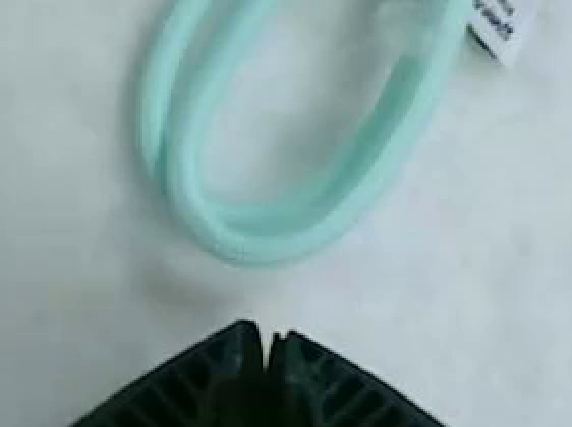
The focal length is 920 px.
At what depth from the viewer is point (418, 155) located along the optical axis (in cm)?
16.6

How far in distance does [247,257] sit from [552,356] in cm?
6.0

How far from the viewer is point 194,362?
125 millimetres

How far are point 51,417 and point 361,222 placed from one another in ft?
0.203

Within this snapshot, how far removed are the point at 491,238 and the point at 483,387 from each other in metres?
0.027

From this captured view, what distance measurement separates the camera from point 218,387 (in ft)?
0.391

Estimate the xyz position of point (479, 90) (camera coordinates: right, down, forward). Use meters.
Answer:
(0.035, -0.022, 0.168)

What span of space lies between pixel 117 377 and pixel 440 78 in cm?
7.4

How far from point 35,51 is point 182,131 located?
0.090 feet

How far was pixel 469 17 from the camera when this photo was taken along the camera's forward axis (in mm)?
160

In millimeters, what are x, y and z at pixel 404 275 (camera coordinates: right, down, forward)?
(21, 11, 165)

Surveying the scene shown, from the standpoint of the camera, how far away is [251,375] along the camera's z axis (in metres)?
0.128

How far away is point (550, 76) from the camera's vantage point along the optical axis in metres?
0.170

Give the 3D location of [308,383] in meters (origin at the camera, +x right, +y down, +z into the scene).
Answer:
(0.003, 0.022, 0.119)

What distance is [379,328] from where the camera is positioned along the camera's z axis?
164mm

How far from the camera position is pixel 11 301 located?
15.1 centimetres

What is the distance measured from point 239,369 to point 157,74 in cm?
5.5

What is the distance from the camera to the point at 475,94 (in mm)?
168
